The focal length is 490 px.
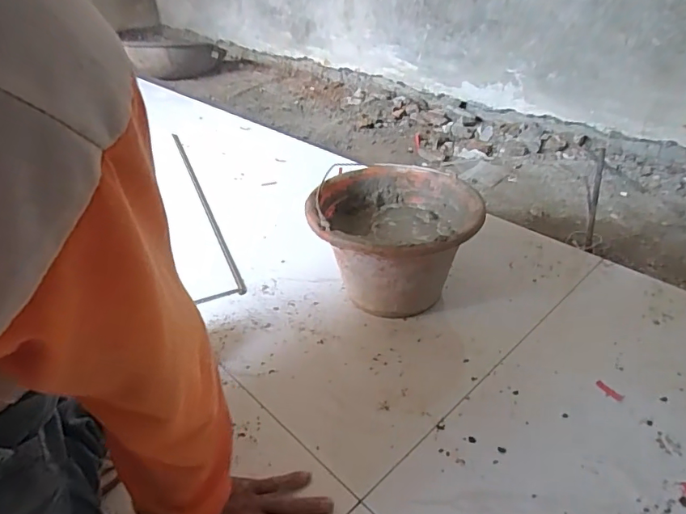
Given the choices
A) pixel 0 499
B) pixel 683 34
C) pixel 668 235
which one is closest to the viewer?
pixel 0 499

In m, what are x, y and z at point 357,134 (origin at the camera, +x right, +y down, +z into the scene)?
(0.051, -0.405, 1.605)

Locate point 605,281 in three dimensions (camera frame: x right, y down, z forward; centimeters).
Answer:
(45.0, 4.2, 81.4)

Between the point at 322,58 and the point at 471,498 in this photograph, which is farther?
the point at 322,58

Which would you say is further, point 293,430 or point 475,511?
point 293,430

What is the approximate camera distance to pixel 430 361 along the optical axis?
682mm

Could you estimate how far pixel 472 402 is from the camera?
2.036ft

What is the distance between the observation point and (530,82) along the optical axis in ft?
4.80

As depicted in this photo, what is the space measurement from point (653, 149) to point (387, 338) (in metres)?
1.06

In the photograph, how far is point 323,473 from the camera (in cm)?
55.1

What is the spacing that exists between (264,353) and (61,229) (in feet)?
1.94

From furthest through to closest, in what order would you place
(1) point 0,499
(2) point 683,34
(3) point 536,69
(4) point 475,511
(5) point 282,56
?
1. (5) point 282,56
2. (3) point 536,69
3. (2) point 683,34
4. (4) point 475,511
5. (1) point 0,499

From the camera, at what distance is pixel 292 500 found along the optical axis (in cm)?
51.4

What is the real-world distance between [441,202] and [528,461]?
417mm

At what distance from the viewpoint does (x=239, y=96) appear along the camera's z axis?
2.07 metres

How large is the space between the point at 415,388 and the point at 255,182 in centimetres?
76.7

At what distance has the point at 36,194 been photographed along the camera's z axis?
135mm

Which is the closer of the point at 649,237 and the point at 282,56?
the point at 649,237

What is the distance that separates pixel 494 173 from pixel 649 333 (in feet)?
2.22

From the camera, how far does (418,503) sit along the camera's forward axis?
0.52 m

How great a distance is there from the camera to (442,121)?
161.9 cm

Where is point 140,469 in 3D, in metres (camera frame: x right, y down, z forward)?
(-0.169, 0.178, 0.414)

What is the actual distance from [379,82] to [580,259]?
1.34 m
